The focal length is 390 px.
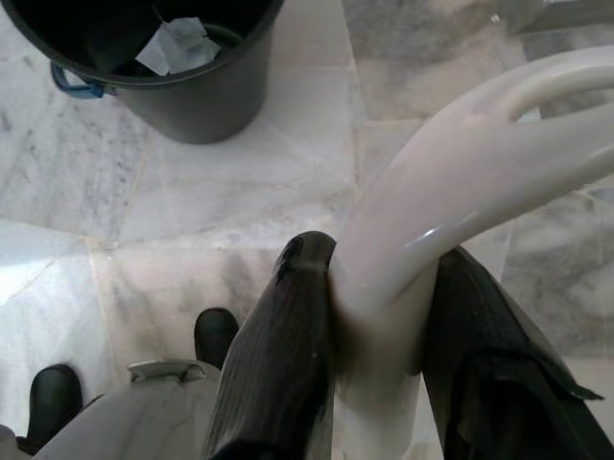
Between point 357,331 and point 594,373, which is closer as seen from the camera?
point 357,331

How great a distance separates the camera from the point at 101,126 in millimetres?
641

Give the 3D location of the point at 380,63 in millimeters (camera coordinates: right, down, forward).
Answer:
(130, -289, 690)

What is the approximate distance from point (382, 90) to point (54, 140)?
1.834 ft

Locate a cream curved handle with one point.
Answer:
(451, 182)

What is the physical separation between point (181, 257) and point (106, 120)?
0.261m

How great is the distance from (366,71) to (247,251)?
0.380 metres

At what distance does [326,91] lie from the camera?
0.676 metres

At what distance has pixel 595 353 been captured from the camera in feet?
2.223

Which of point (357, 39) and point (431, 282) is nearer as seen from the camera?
point (431, 282)

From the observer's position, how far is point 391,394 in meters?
0.080

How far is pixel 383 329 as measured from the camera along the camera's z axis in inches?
2.62

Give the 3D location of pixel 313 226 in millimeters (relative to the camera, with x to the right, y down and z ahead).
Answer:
(10, 2, 647)

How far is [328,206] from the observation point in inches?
25.78

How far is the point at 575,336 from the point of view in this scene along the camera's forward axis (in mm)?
677

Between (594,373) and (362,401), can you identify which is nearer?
(362,401)

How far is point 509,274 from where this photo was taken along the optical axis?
675mm

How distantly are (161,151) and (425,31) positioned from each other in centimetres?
51.8
